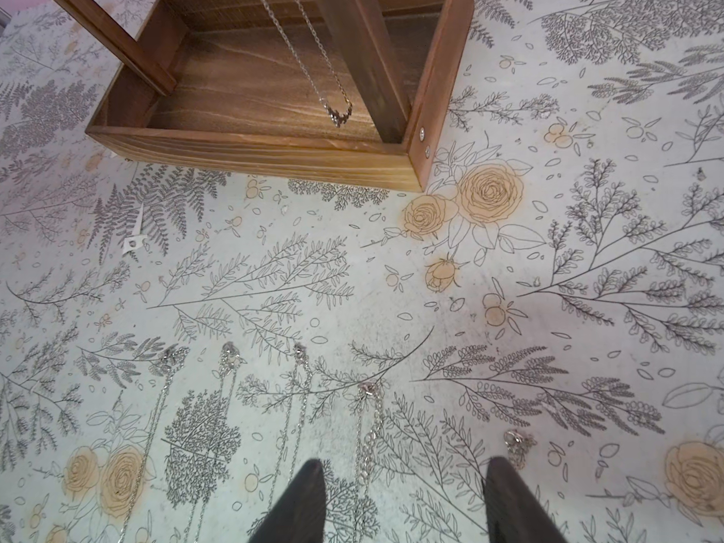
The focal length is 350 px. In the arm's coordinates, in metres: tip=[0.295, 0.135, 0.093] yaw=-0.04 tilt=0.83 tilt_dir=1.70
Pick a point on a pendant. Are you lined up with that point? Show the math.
Pendant: pixel (340, 111)
Going straight down, the gripper lands at: (433, 457)
Offset right in the picture ≈ -0.065 m
Offset up in the picture ≈ 0.214 m
Picture right, in the arm's axes = (cos(yaw), sin(yaw)) = (cos(-0.04), sin(-0.04)) = (0.999, -0.040)
Picture up, in the arm's axes = (-sin(yaw), cos(yaw)) = (0.040, 0.999)
Move = offset right · picture right + offset up · picture up = -0.065 · (0.999, -0.040) + 0.214 · (0.040, 0.999) = (-0.056, 0.216) m
Goal = tip + move = (0.295, 0.135) + (-0.056, 0.216) = (0.239, 0.351) m
Length of the move = √((-0.056)² + 0.216²) = 0.223 m
Lined up (within 0.02 m)? 0.223 ≥ 0.02, so no
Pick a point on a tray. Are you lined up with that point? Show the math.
Tray: pixel (257, 153)
Going straight down, the gripper lands at: (433, 457)
Offset right in the picture ≈ -0.111 m
Offset up in the picture ≈ 0.169 m
Picture right, in the arm's axes = (cos(yaw), sin(yaw)) = (cos(-0.04), sin(-0.04)) = (0.999, -0.040)
Picture up, in the arm's axes = (-sin(yaw), cos(yaw)) = (0.040, 0.999)
Move = offset right · picture right + offset up · picture up = -0.111 · (0.999, -0.040) + 0.169 · (0.040, 0.999) = (-0.104, 0.173) m
Goal = tip + move = (0.295, 0.135) + (-0.104, 0.173) = (0.191, 0.308) m
Length of the move = √((-0.104)² + 0.173²) = 0.202 m
Lined up (within 0.02 m)? 0.202 ≥ 0.02, so no
